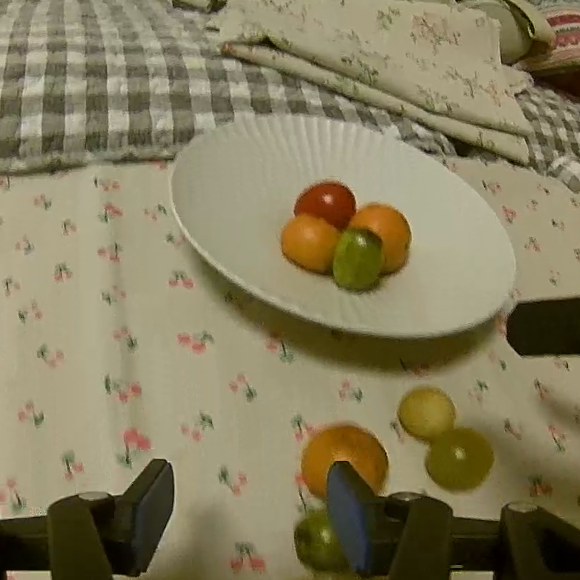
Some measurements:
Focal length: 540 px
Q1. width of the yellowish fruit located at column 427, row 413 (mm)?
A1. ~27 mm

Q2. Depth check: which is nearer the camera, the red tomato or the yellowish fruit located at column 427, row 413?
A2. the yellowish fruit

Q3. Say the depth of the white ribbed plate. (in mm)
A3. ~330 mm

